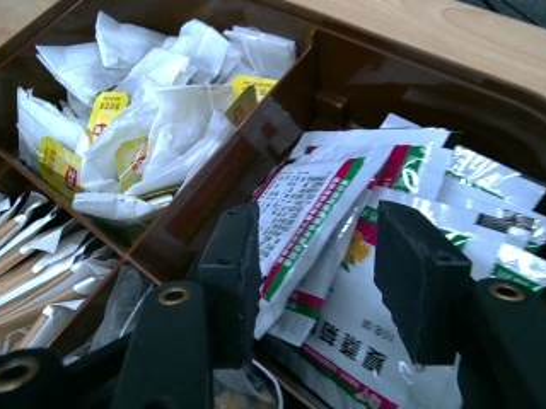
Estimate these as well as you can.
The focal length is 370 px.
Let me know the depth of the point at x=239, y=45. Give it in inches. Looks like 7.4 in.
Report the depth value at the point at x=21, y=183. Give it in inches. About 8.1 in.
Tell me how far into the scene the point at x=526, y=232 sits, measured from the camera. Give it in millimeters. The depth is 128 mm.
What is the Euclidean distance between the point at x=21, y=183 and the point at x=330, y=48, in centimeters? Close to 17.7 cm.
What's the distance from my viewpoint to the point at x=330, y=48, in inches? About 6.6 in from the camera.
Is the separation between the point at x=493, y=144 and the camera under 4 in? no
